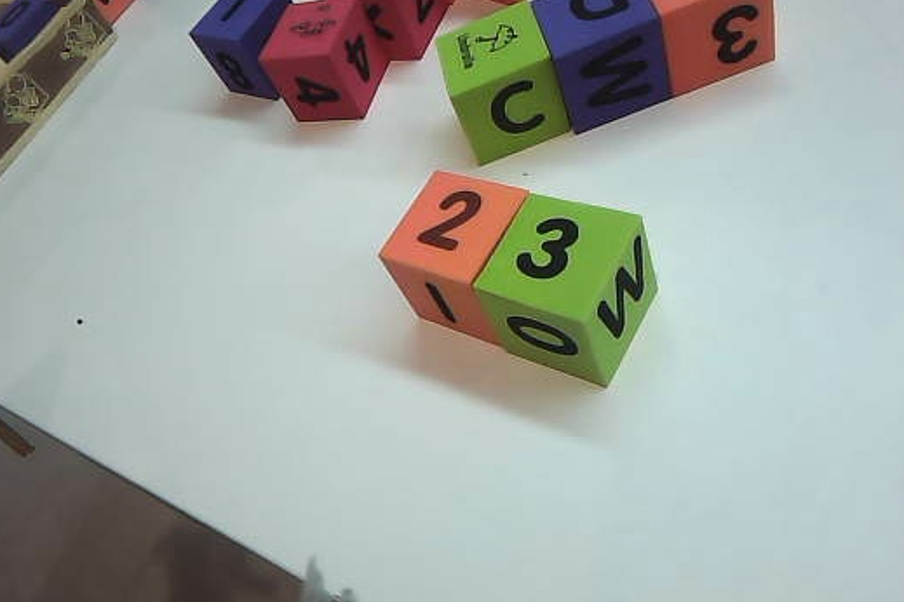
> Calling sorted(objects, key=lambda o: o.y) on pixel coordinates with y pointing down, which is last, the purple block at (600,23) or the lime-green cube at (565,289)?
The lime-green cube
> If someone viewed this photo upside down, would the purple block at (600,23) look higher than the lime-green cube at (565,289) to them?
No
